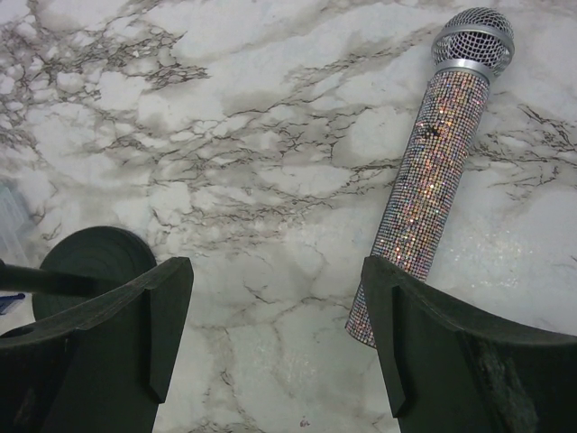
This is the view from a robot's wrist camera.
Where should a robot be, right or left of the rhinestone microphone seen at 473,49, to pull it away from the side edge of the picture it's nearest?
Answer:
Left
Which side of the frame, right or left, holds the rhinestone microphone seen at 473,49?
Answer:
Right
